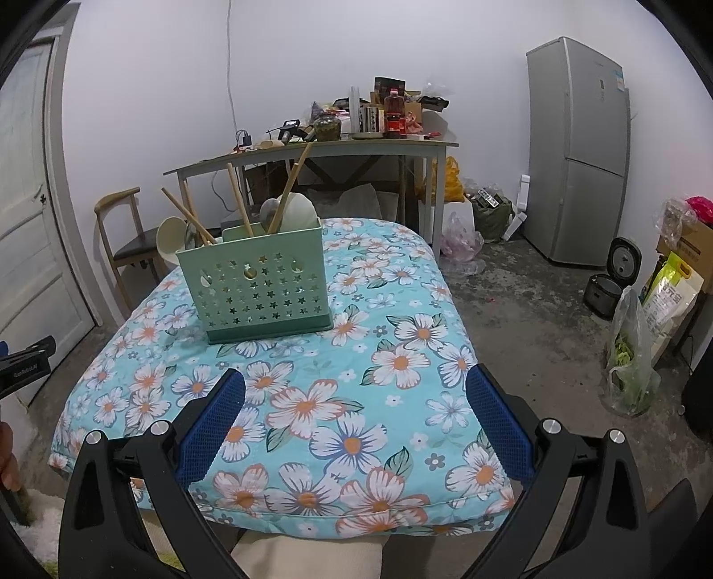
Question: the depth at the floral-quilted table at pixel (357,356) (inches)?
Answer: The distance between the lens and the floral-quilted table at pixel (357,356) is 12.5 inches.

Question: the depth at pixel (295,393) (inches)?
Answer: The distance between the lens and pixel (295,393) is 10.8 inches.

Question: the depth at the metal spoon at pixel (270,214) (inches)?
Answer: The distance between the lens and the metal spoon at pixel (270,214) is 13.2 inches.

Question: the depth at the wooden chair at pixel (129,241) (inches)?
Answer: The distance between the lens and the wooden chair at pixel (129,241) is 46.6 inches.

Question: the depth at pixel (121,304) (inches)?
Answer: The distance between the lens and pixel (121,304) is 46.4 inches.

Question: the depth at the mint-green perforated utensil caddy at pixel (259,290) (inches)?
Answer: The distance between the lens and the mint-green perforated utensil caddy at pixel (259,290) is 12.9 inches.

